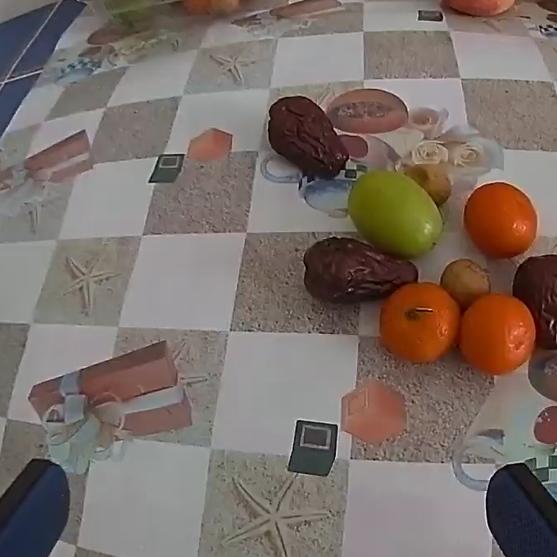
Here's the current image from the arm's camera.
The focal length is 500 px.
Q: Turning the picture a quarter turn clockwise, is the orange seen at (499, 210) then above or below the wrinkled dark-brown fruit seen at (344, 269)?
A: below
Q: A puck slides from the orange seen at (499, 210) horizontally toward the left border of the image. Will it go over the image's central vertical line?
A: yes
